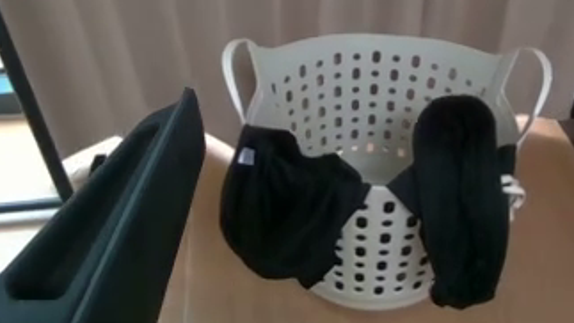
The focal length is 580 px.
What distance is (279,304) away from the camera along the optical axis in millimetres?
874

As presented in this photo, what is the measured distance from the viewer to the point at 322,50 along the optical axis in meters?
1.011

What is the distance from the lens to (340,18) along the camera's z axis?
0.991m

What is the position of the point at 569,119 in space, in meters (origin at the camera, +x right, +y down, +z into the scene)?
(0.571, -0.084, 1.091)

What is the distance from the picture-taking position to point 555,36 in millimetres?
1039

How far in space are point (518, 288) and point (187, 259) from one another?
0.523m

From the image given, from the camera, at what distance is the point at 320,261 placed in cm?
77.8

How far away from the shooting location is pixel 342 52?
100.4 cm

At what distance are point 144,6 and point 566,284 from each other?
831 mm

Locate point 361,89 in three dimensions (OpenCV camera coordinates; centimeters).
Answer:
(13.7, -13.1, 102.9)

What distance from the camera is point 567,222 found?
95.0 centimetres

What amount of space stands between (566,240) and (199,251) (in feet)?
1.999

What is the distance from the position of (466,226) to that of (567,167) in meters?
0.439

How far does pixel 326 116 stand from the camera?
1072mm

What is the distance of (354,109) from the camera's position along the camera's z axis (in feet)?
3.455

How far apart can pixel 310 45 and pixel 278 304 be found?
0.442m

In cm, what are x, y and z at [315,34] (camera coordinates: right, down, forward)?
(5.3, -22.6, 101.5)
